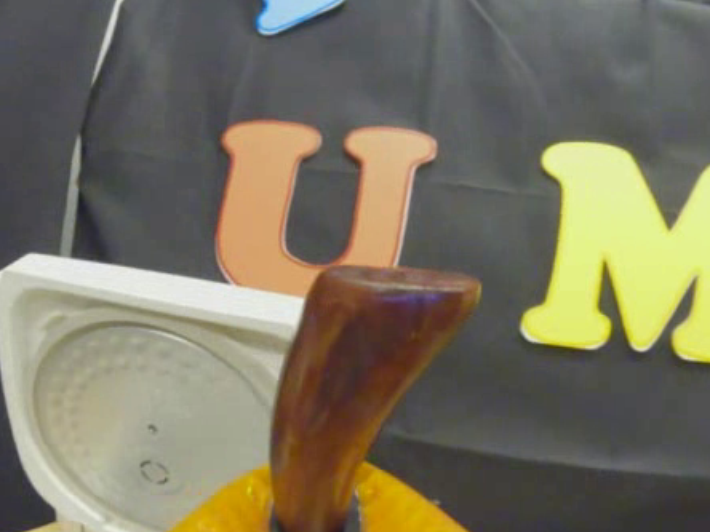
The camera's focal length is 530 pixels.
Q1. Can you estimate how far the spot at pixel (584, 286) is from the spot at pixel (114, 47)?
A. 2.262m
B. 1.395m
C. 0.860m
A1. C

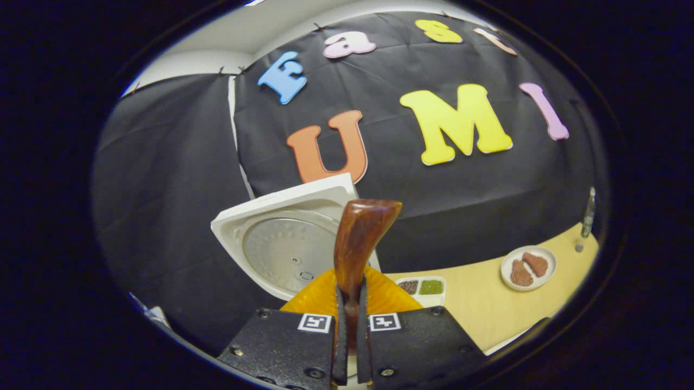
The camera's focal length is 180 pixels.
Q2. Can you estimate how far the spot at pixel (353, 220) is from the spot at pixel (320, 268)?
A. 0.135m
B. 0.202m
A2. A

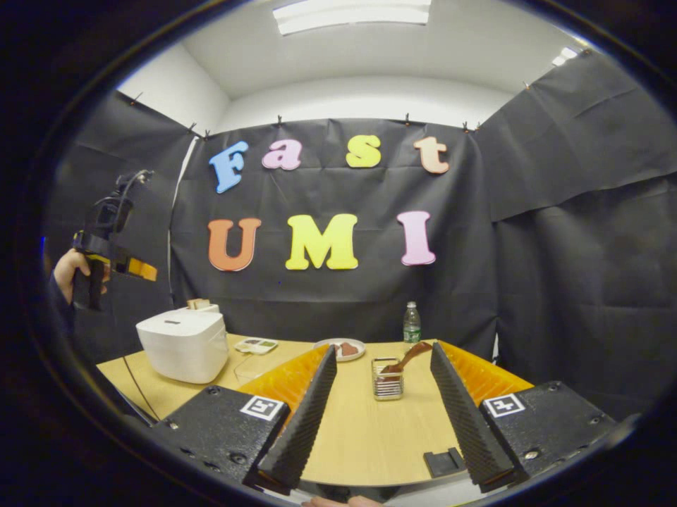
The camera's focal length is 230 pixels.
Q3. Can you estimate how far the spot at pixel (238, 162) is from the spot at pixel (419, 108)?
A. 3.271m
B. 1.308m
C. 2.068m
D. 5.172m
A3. B

